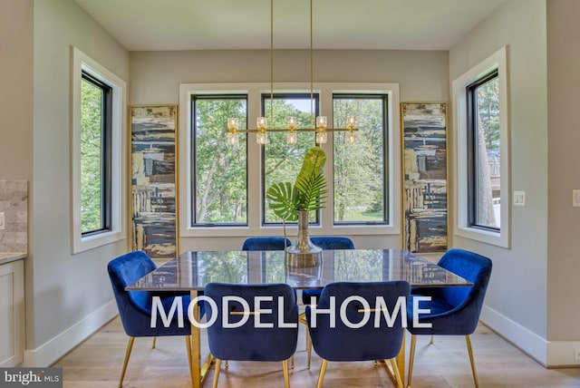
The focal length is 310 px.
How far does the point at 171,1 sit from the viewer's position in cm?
252

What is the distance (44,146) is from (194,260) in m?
1.32

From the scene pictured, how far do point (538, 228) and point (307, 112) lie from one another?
7.54ft

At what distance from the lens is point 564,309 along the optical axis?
7.13ft

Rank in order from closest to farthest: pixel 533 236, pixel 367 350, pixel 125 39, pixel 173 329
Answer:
pixel 367 350 < pixel 173 329 < pixel 533 236 < pixel 125 39

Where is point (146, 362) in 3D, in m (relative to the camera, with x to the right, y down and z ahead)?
(-1.05, 1.23, 2.29)

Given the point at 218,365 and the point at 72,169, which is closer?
the point at 218,365

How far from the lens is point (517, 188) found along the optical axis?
7.97 feet

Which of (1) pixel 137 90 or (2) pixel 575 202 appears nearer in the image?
(2) pixel 575 202

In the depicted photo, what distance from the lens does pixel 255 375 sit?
212 centimetres

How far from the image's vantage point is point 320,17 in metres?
2.75

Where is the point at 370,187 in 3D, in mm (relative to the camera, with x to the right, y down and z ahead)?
(893, -76, 3477)

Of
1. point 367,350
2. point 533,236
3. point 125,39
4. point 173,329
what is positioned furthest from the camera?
point 125,39

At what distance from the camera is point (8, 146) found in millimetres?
2098

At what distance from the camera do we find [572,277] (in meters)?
2.17

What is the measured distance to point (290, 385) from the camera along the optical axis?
2.01 meters

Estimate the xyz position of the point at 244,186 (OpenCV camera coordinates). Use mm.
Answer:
(-504, -85, 3438)

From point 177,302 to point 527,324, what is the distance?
2557 mm

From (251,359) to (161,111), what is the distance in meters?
2.69

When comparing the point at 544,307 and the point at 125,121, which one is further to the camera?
the point at 125,121

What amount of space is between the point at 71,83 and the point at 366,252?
2700 mm

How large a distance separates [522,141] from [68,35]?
3.62m

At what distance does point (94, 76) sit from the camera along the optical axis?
113 inches
